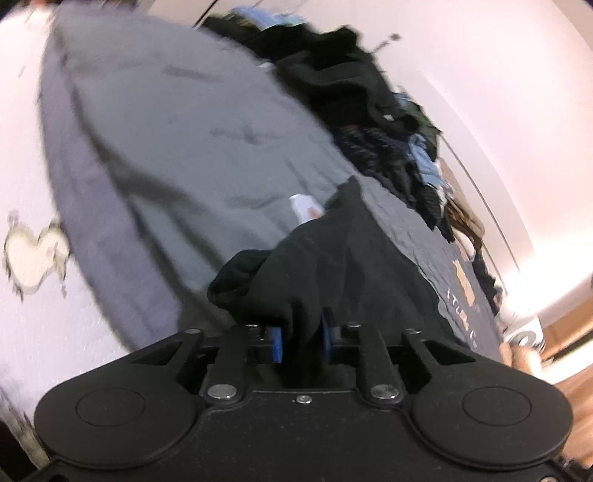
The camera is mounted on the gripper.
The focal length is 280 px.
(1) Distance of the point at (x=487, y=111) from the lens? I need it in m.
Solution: Around 1.453 m
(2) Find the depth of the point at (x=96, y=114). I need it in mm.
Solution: Around 151 mm
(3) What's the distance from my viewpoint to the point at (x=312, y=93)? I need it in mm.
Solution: Around 495 mm
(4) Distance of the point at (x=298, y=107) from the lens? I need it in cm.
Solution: Around 48.2 cm
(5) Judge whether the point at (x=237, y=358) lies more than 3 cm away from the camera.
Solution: Yes
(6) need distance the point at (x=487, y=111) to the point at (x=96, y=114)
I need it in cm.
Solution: Around 210.5 cm
